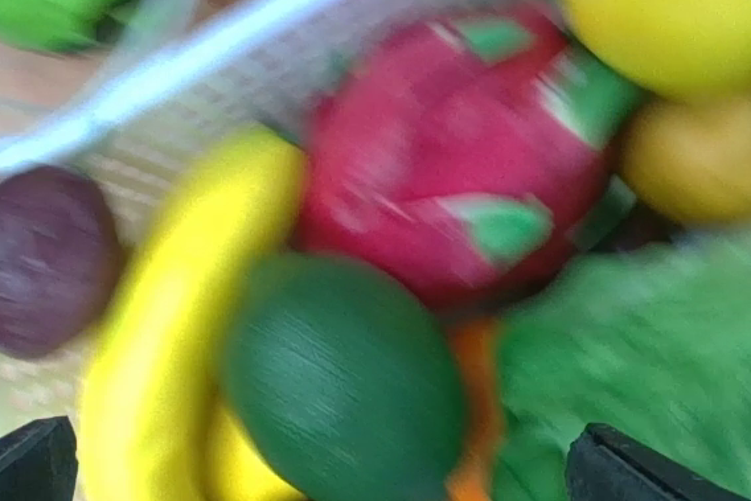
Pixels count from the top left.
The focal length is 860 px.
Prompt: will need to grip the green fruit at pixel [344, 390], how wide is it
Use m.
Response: Somewhere near 0.072m.

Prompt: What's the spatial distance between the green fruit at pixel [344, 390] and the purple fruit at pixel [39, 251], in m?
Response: About 0.103m.

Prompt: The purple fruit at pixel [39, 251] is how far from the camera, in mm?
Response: Roughly 259mm from the viewpoint.

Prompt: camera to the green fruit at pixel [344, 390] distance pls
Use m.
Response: 0.235m, roughly.

